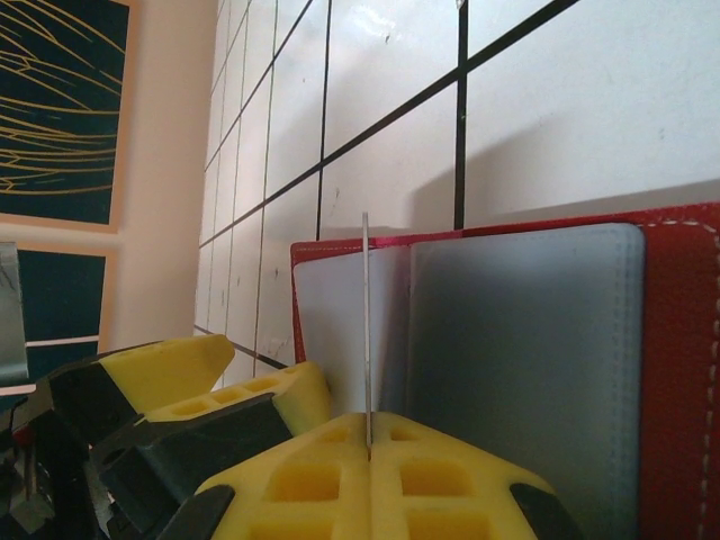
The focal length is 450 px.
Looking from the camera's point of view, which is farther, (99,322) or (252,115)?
(99,322)

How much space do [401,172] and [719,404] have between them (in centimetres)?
10.5

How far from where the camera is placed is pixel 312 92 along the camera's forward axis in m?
0.228

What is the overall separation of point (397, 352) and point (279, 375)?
0.158ft

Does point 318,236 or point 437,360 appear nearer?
point 437,360

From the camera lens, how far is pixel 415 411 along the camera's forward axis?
119mm

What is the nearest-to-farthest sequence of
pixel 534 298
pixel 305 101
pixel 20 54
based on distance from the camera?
pixel 534 298
pixel 305 101
pixel 20 54

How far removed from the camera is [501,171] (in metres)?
0.105

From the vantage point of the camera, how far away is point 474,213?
0.368 feet

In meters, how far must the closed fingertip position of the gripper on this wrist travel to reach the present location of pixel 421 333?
0.034

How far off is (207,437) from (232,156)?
1.124 ft

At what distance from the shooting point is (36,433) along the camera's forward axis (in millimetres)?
155

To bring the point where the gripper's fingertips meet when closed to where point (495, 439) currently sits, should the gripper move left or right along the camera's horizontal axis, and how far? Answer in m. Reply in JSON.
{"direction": "right", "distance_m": 0.027}

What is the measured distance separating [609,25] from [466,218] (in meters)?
0.050

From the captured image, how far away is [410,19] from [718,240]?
121mm

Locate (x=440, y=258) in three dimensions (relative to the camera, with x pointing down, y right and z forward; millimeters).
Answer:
(-4, 20, 112)

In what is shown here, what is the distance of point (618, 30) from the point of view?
81mm

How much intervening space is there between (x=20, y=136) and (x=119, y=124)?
0.113m

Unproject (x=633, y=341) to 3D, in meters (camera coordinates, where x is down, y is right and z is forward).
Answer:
(0.010, 0.043, 0.069)

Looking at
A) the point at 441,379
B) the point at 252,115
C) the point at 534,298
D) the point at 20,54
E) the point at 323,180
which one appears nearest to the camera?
the point at 534,298

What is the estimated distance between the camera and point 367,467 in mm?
68

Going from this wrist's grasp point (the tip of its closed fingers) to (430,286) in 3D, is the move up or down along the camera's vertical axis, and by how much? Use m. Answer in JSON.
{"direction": "up", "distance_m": 0.031}

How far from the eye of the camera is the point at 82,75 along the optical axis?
581 millimetres

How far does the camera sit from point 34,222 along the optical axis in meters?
0.549

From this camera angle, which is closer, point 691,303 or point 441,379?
point 691,303

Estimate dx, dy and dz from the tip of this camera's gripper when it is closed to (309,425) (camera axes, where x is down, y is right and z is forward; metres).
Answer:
(0.013, -0.018, 0.047)

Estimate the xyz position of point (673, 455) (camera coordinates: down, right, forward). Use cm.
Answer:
(2.7, 4.6, 6.5)
